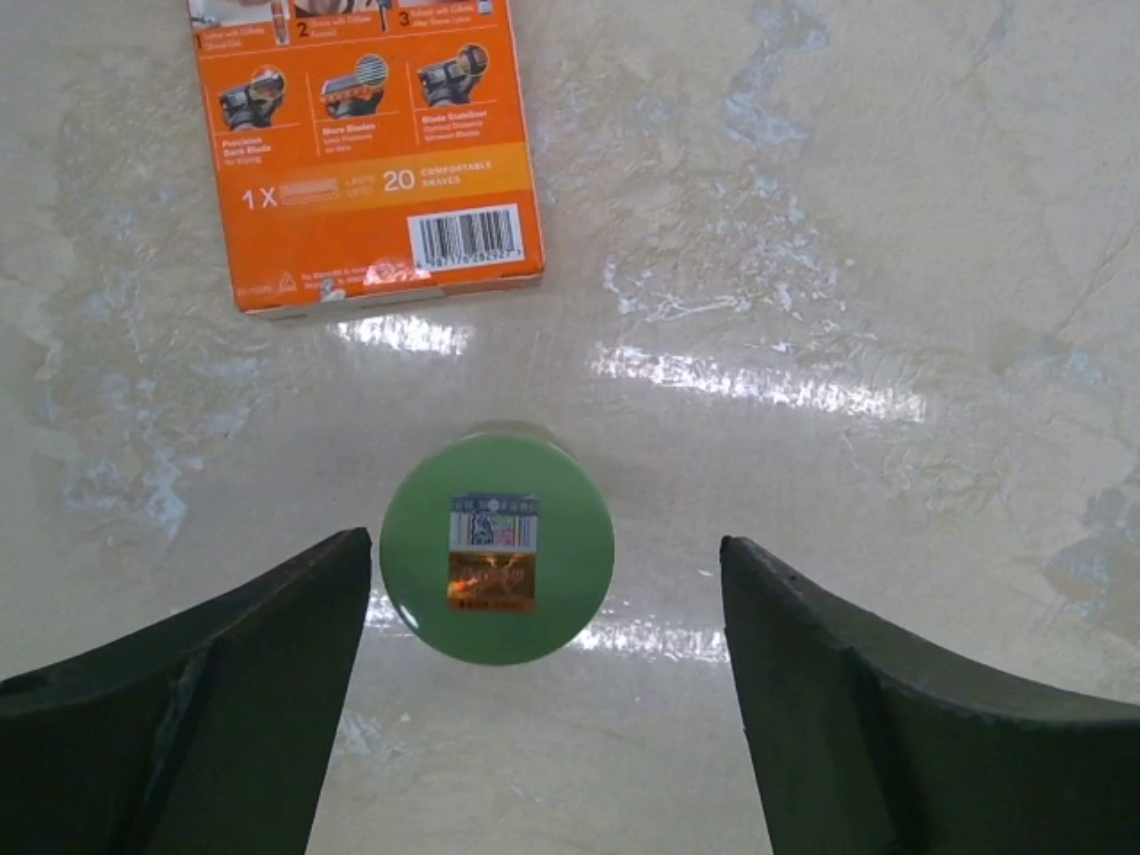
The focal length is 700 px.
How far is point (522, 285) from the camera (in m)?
0.240
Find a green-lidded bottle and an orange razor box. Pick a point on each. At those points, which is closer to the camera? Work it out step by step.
Green-lidded bottle: pixel (496, 554), depth ≈ 14.4 cm
Orange razor box: pixel (366, 145), depth ≈ 21.8 cm
Comparison: 14.4 < 21.8
Closer to the camera: green-lidded bottle
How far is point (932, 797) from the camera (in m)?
0.060
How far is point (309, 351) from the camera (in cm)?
24.3
